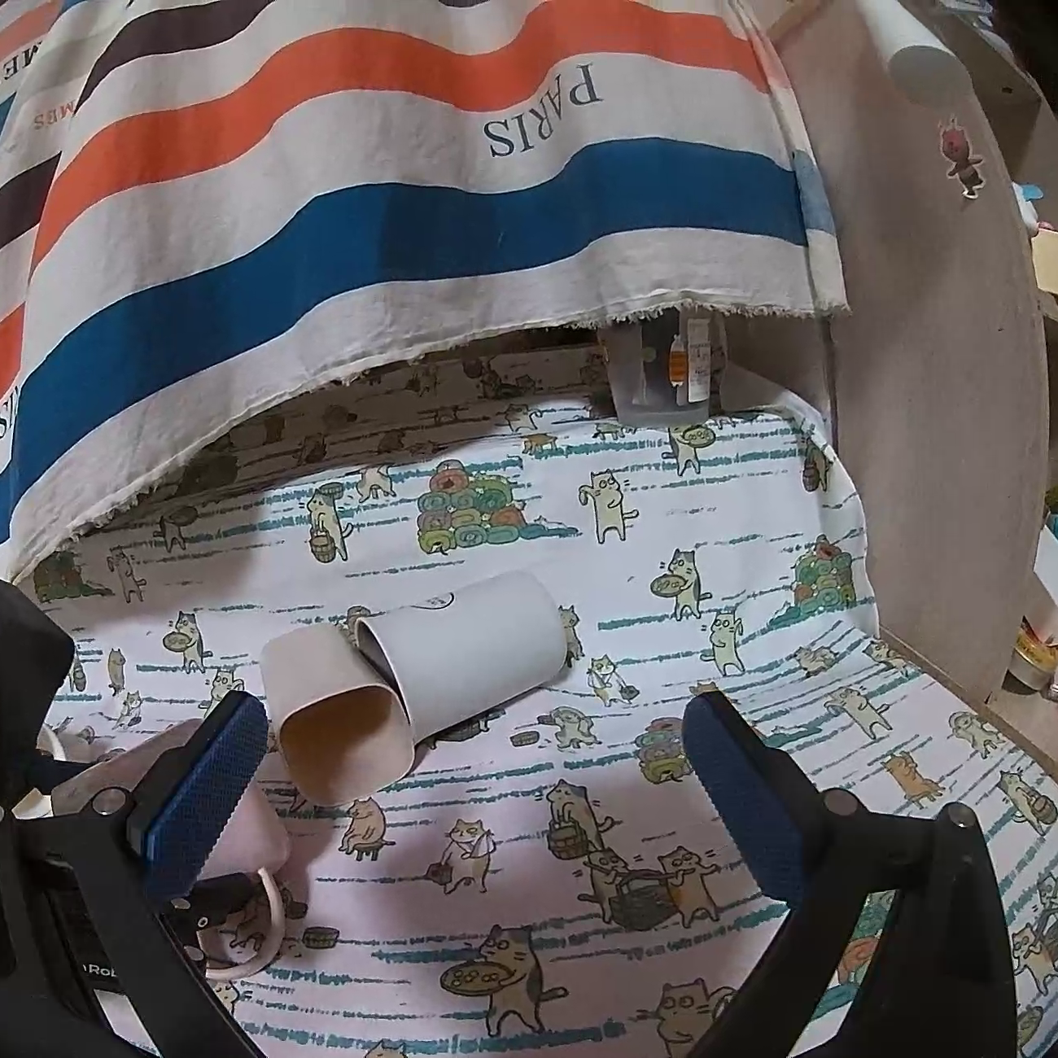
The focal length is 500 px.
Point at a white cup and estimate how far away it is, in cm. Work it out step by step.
Position in the image: (465, 652)
Edges: (444, 597), (494, 706)
Span in the image = sqrt((494 - 444)^2 + (706 - 597)^2) = 120 px
True span: about 7.1 cm
Depth = focal length * true span / span in the image = 500 * 7.1 / 120 = 29.6 cm
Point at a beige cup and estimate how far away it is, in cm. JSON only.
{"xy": [338, 721], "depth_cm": 29.4}
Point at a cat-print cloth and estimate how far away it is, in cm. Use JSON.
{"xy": [547, 887], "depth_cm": 17.6}
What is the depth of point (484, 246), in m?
0.302
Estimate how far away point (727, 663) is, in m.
0.335
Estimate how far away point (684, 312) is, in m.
0.291
